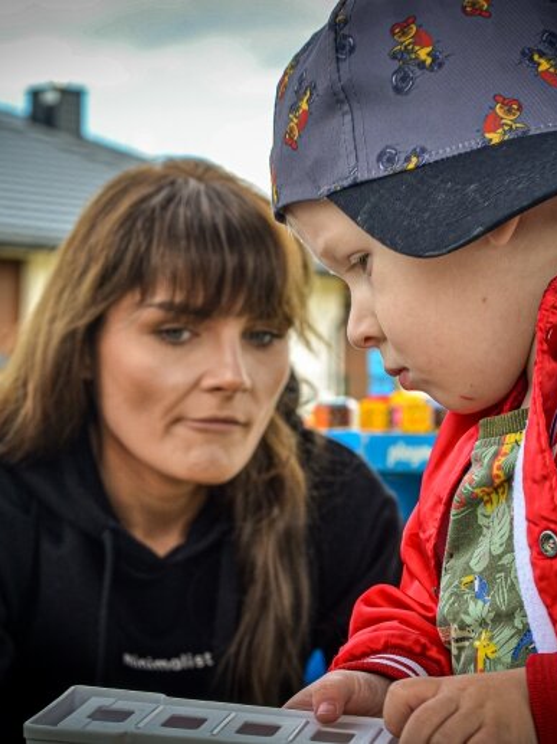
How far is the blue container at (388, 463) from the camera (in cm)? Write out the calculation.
Opposite edges: (327, 433), (435, 434)
Physical span ≈ 23.3 cm
Apparent span = √((435 − 327)² + (434 − 433)²) = 108 px
Focal length ≈ 1130 px
Distance = focal length × physical span ÷ apparent span = 1130 × 23.3 ÷ 108 = 243.8 cm
